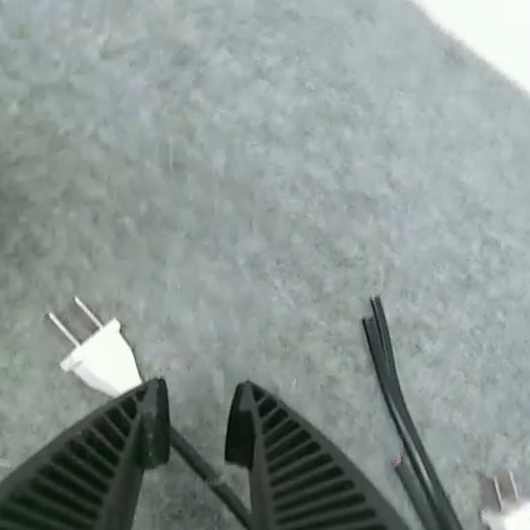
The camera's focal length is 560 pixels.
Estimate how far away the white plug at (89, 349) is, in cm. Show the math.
True size: about 2.3 cm
Opposite edges: (60, 363), (121, 335)
Size in pixels = sqrt((121 - 60)^2 + (363 - 335)^2) = 67 px
Distance from the camera = focal length * true size / size in pixels = 560 * 2.3 / 67 = 19.2 cm
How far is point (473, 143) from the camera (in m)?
0.374
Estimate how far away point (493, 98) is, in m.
0.408
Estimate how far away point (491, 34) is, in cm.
41.1
